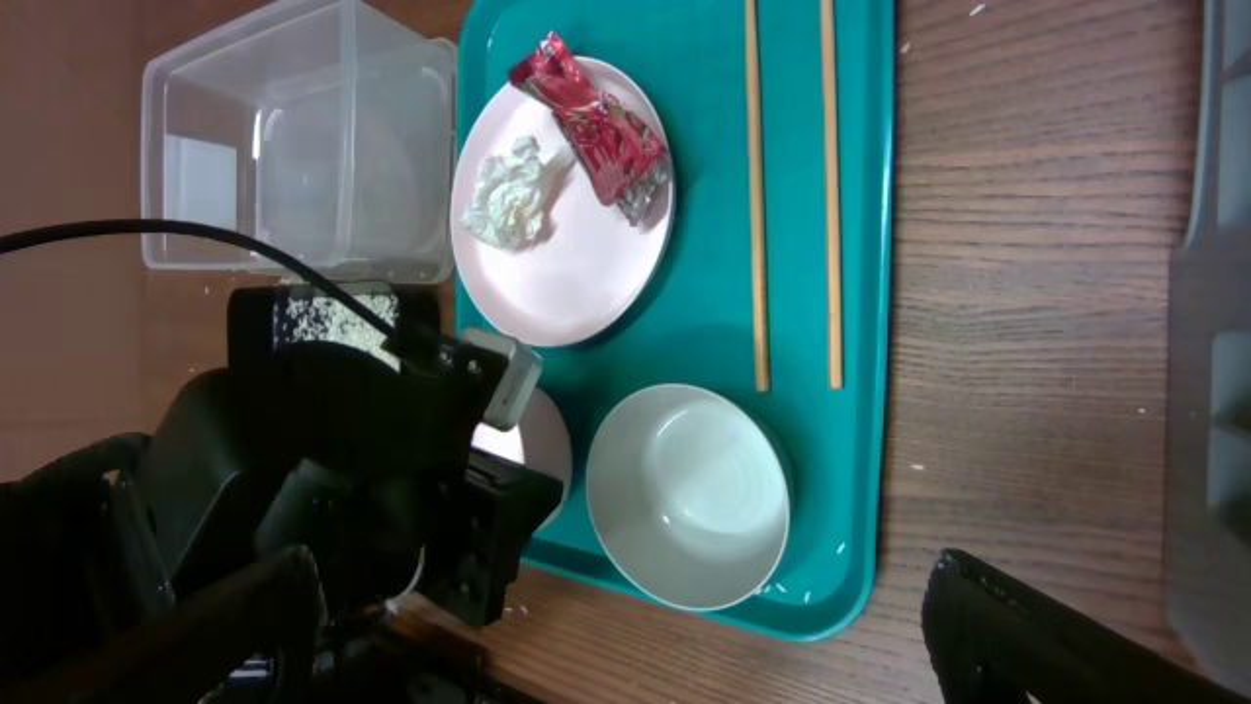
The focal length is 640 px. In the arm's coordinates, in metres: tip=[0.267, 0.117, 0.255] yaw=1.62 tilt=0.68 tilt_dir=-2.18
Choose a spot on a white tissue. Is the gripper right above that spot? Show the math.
White tissue: pixel (520, 186)
Where the gripper would land: (903, 406)
Error right in the image ~ -0.246 m
Error up in the image ~ 0.136 m
Image right, in the arm's axes = (cos(yaw), sin(yaw)) = (cos(1.62), sin(1.62)) = (-0.049, 0.999)
Image up, in the arm's axes = (-sin(yaw), cos(yaw)) = (-0.999, -0.049)
Move = error right * image right + error up * image up = -0.246 * (-0.049, 0.999) + 0.136 * (-0.999, -0.049) = (-0.124, -0.252) m
Target = tip + move = (0.267, 0.117) + (-0.124, -0.252) = (0.143, -0.135) m
Distance to move = sqrt((-0.124)**2 + (-0.252)**2) = 0.281 m
Lined up (within 0.02 m)? 0.281 >= 0.02, so no
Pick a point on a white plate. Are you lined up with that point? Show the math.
White plate: pixel (567, 196)
Where the gripper would land: (903, 406)
Error right in the image ~ -0.209 m
Error up in the image ~ 0.126 m
Image right, in the arm's axes = (cos(yaw), sin(yaw)) = (cos(1.62), sin(1.62)) = (-0.049, 0.999)
Image up, in the arm's axes = (-sin(yaw), cos(yaw)) = (-0.999, -0.049)
Move = error right * image right + error up * image up = -0.209 * (-0.049, 0.999) + 0.126 * (-0.999, -0.049) = (-0.116, -0.215) m
Target = tip + move = (0.267, 0.117) + (-0.116, -0.215) = (0.151, -0.098) m
Distance to move = sqrt((-0.116)**2 + (-0.215)**2) = 0.244 m
Lined up (within 0.02 m)? 0.244 >= 0.02, so no
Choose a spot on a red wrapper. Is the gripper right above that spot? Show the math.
Red wrapper: pixel (593, 120)
Where the gripper would land: (903, 406)
Error right in the image ~ -0.166 m
Error up in the image ~ 0.160 m
Image right, in the arm's axes = (cos(yaw), sin(yaw)) = (cos(1.62), sin(1.62)) = (-0.049, 0.999)
Image up, in the arm's axes = (-sin(yaw), cos(yaw)) = (-0.999, -0.049)
Move = error right * image right + error up * image up = -0.166 * (-0.049, 0.999) + 0.160 * (-0.999, -0.049) = (-0.152, -0.174) m
Target = tip + move = (0.267, 0.117) + (-0.152, -0.174) = (0.115, -0.057) m
Distance to move = sqrt((-0.152)**2 + (-0.174)**2) = 0.231 m
Lined up (within 0.02 m)? 0.231 >= 0.02, so no
